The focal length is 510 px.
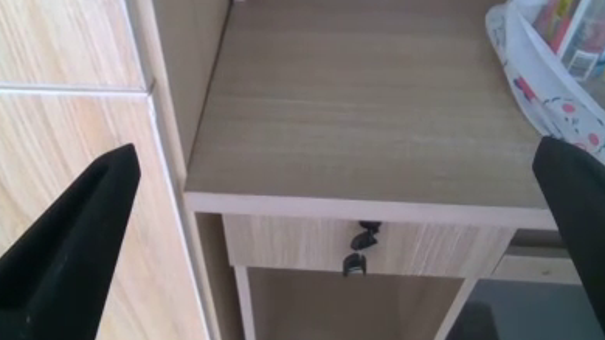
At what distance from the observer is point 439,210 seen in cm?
44.9

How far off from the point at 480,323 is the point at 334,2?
791 mm

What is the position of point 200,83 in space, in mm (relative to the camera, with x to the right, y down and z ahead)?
(-99, -83, 496)

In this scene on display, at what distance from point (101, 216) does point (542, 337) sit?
1.19 m

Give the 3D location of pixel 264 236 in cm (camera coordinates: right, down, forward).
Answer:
(-3.8, 6.8, 50.5)

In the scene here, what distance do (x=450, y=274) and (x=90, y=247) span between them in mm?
503

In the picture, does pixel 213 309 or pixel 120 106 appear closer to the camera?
pixel 120 106

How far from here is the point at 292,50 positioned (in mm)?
575

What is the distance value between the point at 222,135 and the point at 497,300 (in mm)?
887

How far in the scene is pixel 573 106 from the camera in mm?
456

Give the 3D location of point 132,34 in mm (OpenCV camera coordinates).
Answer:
(-110, -87, 329)

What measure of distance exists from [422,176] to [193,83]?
225mm

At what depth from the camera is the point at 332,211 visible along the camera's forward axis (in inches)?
17.70

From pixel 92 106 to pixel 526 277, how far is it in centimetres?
47.1

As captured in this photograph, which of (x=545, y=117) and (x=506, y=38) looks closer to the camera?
(x=545, y=117)

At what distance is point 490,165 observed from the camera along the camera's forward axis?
1.569ft

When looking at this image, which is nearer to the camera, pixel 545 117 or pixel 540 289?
pixel 545 117

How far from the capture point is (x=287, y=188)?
1.473 feet

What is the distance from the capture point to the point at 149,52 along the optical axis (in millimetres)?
354

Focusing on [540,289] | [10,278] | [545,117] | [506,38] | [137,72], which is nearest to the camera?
[10,278]

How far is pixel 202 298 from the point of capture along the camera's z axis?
0.59m

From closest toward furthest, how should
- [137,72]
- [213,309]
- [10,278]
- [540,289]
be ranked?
1. [10,278]
2. [137,72]
3. [213,309]
4. [540,289]

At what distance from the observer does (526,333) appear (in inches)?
43.13
